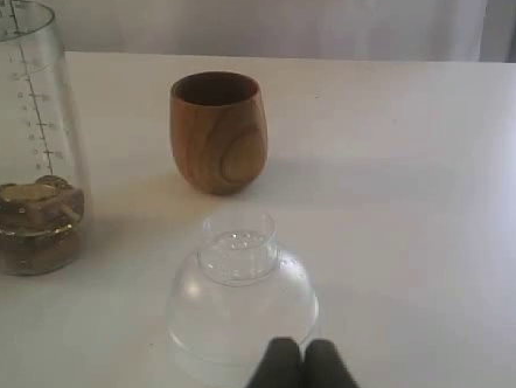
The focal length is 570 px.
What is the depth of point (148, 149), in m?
0.516
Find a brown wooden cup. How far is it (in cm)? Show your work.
Location: (218, 130)
Edge pixels: (218, 71), (218, 195)
Apparent size = 195 - 71 = 124 px
Physical size ~ 9.3 cm
Depth = focal length * physical size / apparent size = 570 * 9.3 / 124 = 42.8 cm
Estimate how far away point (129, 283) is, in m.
0.367
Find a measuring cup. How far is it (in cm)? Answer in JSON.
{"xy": [11, 117], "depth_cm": 31.0}
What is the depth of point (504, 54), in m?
0.801
